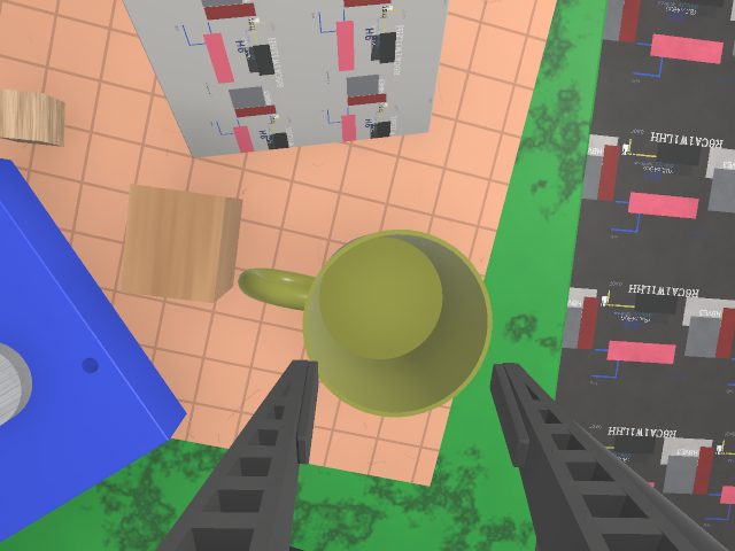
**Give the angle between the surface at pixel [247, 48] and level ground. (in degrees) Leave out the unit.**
56

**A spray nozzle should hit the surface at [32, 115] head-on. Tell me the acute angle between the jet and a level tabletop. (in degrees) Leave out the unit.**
90

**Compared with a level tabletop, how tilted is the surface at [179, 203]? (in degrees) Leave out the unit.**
0

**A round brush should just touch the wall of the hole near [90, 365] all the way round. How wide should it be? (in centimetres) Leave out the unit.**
0.7

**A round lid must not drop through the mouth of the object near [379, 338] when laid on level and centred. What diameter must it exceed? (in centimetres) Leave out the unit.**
7.1

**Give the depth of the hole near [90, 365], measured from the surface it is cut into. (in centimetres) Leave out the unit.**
0.9

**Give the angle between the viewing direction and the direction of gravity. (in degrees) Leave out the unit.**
8

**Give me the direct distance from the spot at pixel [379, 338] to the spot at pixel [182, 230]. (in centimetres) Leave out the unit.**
11.2

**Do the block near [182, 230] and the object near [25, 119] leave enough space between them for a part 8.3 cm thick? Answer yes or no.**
no

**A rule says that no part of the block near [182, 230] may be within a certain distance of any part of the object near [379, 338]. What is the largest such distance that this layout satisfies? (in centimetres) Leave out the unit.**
0.8

